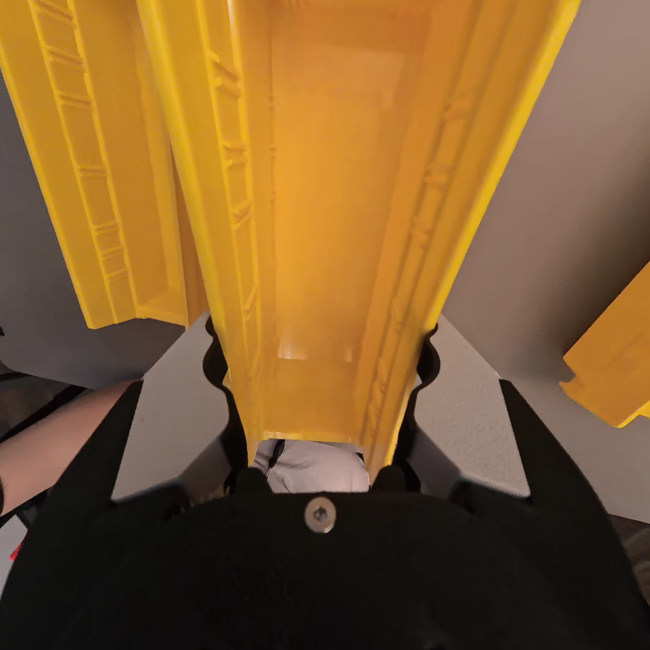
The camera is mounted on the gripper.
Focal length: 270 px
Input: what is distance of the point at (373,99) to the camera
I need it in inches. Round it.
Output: That's 6 in.
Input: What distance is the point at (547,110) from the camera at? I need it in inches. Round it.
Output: It's 8 in away.
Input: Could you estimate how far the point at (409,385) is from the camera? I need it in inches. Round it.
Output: Around 5 in.
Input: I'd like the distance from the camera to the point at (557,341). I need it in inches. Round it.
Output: Maybe 12 in.
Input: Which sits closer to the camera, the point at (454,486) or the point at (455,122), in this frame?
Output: The closer one is the point at (454,486).
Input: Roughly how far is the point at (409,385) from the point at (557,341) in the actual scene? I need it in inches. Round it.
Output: It's about 11 in.
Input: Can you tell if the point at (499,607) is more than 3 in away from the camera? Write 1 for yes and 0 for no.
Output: 0
